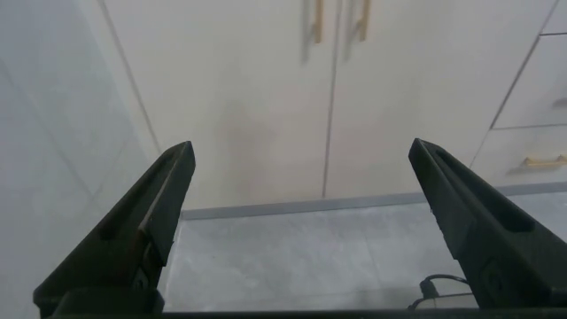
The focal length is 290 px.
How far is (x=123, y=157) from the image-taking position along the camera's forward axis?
61.3 centimetres

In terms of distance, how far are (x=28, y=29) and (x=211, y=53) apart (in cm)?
26.1

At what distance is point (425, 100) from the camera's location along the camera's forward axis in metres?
0.65

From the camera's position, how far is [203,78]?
567mm

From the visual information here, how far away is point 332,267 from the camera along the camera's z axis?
0.81 m

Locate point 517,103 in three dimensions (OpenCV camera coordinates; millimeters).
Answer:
(556, -141, 669)

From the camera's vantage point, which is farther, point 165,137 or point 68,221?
point 165,137

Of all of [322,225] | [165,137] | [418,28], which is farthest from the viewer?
[322,225]

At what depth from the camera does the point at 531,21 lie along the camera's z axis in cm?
54.9

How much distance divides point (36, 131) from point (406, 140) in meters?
0.73

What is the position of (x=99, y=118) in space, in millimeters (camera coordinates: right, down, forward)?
(-340, -84, 538)

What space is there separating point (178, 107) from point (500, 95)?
0.72 m

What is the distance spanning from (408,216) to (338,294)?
14.16 inches

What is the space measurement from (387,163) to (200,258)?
58.8 cm

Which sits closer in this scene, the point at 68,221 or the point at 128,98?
the point at 68,221

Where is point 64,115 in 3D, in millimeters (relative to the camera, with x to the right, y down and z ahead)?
(-345, -76, 456)

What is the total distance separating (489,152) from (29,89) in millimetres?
983

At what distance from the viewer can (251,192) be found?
0.79 m

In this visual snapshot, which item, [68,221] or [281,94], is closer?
[68,221]

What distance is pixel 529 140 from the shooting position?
74.9 centimetres

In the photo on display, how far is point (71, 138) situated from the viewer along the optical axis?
1.547ft

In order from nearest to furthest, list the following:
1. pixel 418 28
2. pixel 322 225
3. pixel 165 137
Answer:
pixel 418 28 < pixel 165 137 < pixel 322 225

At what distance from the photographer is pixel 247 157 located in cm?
71.0
